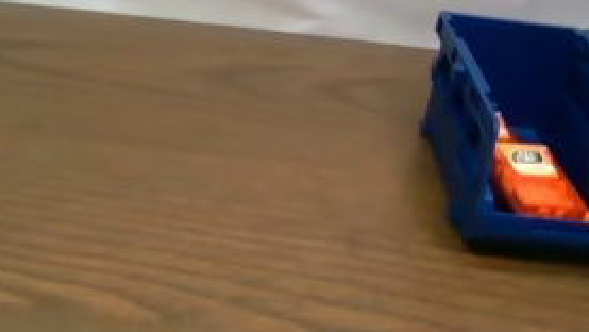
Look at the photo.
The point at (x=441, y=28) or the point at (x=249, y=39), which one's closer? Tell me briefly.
Should be the point at (x=441, y=28).
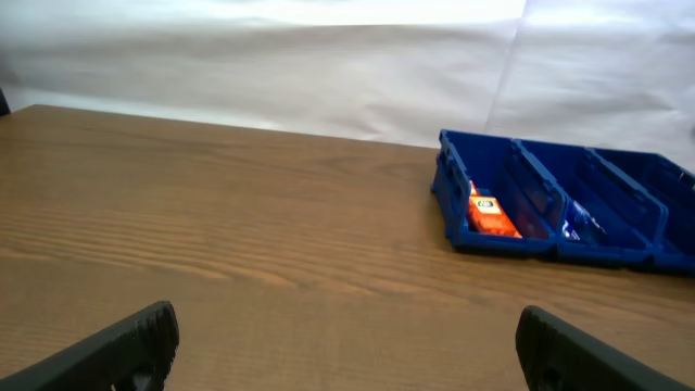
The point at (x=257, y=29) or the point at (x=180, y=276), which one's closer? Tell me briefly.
Should be the point at (x=180, y=276).
